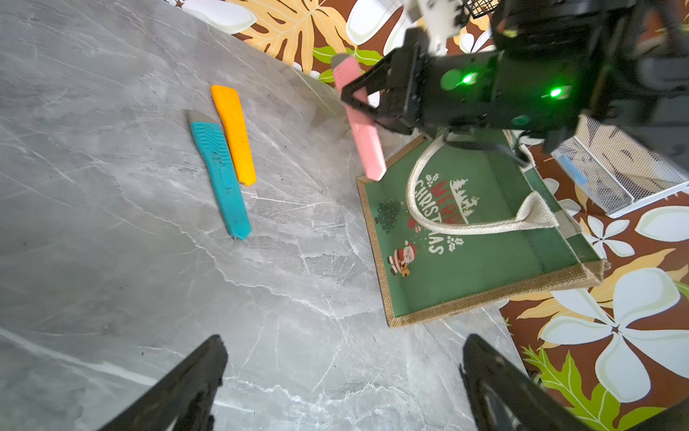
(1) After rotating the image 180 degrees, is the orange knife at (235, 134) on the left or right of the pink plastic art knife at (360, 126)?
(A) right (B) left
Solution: A
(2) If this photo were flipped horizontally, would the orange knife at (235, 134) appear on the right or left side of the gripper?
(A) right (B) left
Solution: A
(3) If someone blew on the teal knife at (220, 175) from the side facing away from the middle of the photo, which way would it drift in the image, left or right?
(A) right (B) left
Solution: A
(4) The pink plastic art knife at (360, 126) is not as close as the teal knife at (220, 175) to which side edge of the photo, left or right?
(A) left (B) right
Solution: A
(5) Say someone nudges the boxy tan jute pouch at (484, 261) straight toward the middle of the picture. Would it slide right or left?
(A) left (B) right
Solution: A
